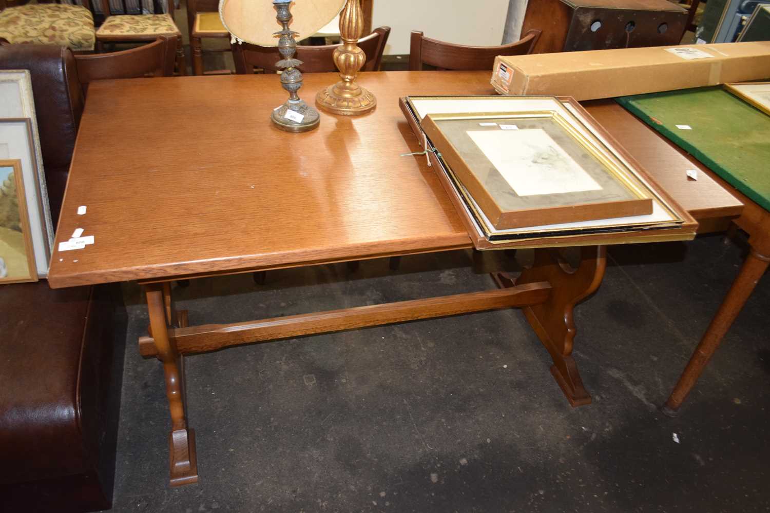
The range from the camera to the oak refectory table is 4.8 feet.
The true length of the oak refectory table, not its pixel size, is 4.7 feet.
